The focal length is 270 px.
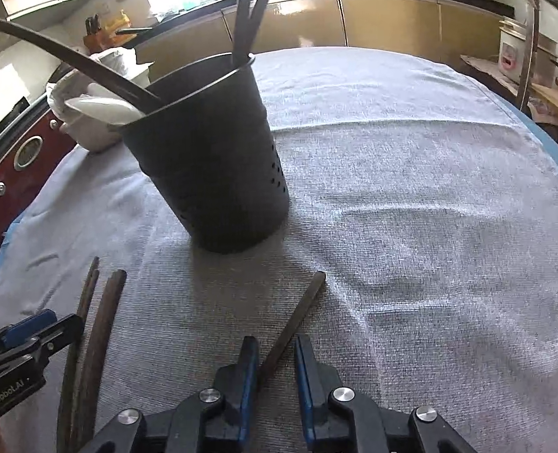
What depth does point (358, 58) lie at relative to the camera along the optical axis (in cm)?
38.4

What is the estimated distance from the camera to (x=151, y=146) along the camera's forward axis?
10.9 cm

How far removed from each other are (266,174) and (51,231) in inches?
12.75

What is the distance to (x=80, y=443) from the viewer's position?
99 millimetres

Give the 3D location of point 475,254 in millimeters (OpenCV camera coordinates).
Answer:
(120, 12, 133)

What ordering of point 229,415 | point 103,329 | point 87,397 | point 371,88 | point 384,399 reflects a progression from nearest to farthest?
point 229,415, point 384,399, point 87,397, point 103,329, point 371,88

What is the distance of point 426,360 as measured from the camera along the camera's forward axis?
105 millimetres

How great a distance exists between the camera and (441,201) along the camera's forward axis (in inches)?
6.40

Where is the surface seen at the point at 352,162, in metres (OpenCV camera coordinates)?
(0.057, -0.052, 0.203)

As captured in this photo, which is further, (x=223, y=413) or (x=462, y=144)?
(x=462, y=144)

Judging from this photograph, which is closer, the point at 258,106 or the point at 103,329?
the point at 258,106

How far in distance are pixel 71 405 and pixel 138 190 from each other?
0.212m

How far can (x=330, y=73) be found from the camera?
342 millimetres

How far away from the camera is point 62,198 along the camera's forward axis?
32.4 cm

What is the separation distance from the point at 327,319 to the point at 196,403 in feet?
0.271

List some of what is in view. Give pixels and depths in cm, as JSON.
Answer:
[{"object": "single dark utensil handle", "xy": [297, 319], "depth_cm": 13.4}, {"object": "grey towel", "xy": [424, 210], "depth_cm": 16.1}, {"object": "black perforated utensil holder", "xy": [214, 162], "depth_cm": 12.6}]

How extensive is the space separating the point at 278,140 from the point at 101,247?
0.193 meters

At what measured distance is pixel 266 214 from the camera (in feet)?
0.544
